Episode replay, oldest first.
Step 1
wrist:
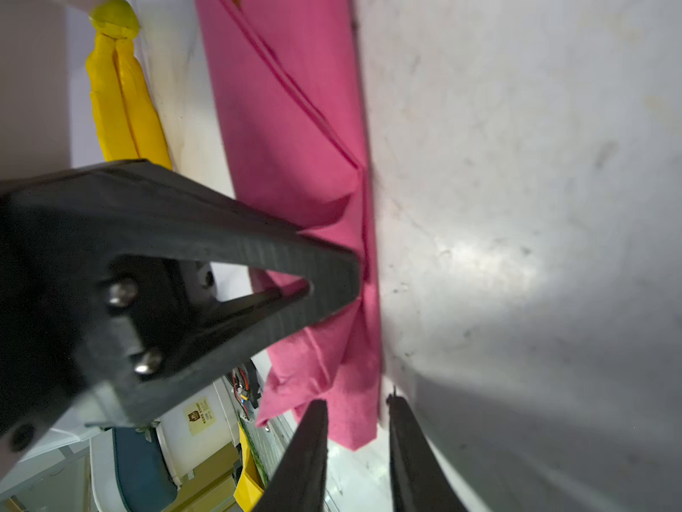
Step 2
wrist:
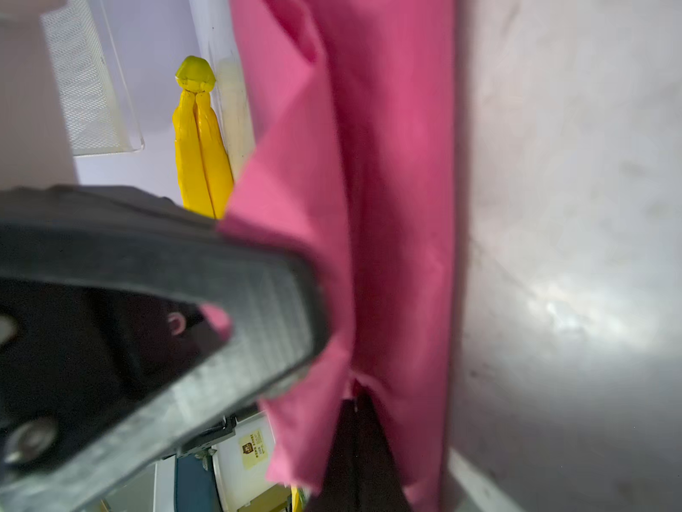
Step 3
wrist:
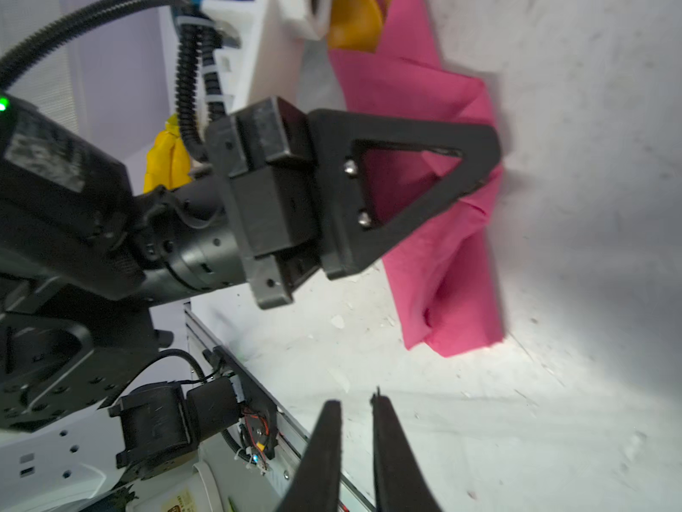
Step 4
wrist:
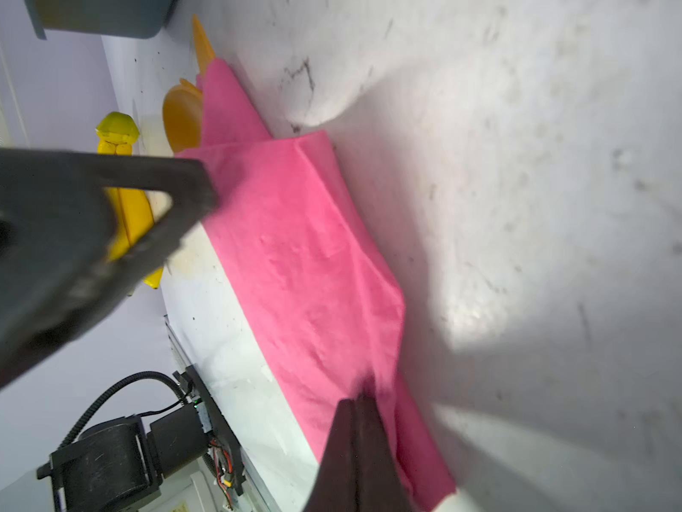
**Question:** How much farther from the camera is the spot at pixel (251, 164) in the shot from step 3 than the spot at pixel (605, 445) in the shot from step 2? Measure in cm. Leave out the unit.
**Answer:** 6.0

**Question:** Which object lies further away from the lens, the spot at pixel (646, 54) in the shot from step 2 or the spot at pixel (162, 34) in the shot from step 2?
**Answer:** spot at pixel (162, 34) in the shot from step 2

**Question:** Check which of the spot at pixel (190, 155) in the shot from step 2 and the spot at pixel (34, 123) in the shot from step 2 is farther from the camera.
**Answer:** spot at pixel (190, 155) in the shot from step 2

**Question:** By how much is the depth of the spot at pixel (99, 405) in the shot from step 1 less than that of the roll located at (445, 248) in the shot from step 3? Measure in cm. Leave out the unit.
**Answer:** 5.1

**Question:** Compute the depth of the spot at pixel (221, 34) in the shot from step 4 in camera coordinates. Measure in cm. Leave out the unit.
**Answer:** 13.4

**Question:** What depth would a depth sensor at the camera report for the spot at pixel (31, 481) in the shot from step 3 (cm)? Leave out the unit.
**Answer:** 25.3

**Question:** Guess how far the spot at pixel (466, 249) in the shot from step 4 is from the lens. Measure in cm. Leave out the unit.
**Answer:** 6.5

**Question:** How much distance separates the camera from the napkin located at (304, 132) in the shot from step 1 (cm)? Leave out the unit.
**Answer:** 8.2

